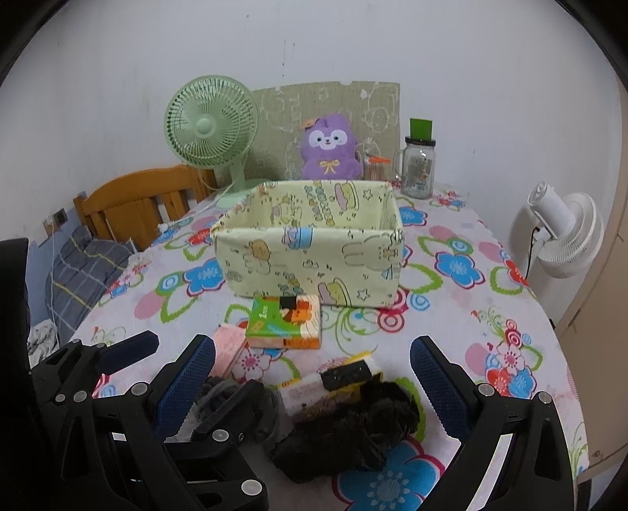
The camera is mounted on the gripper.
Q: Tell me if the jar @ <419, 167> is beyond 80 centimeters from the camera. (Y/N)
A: N
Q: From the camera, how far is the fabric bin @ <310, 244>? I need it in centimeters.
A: 21.9 centimeters from the camera.
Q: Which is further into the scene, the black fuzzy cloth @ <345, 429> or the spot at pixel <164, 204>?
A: I'd go with the spot at pixel <164, 204>.
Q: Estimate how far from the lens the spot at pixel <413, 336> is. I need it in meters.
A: The depth is 0.228 meters.
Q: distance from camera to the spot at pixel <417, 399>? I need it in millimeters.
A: That's 173 millimeters.
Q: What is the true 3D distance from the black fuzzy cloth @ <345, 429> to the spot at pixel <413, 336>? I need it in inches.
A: My estimate is 5.1 inches.
